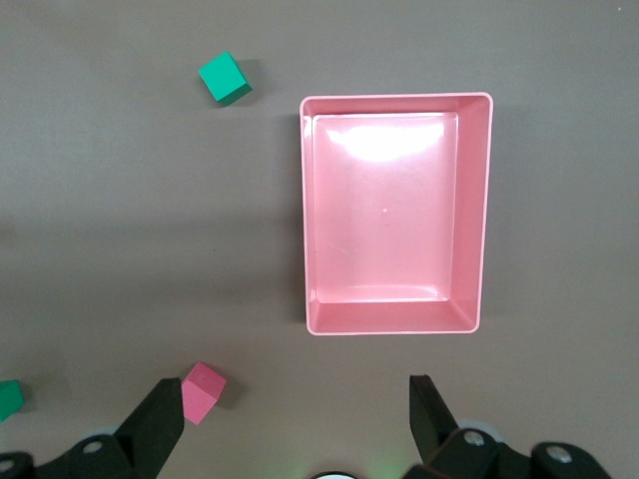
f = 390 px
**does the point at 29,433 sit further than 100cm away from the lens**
no

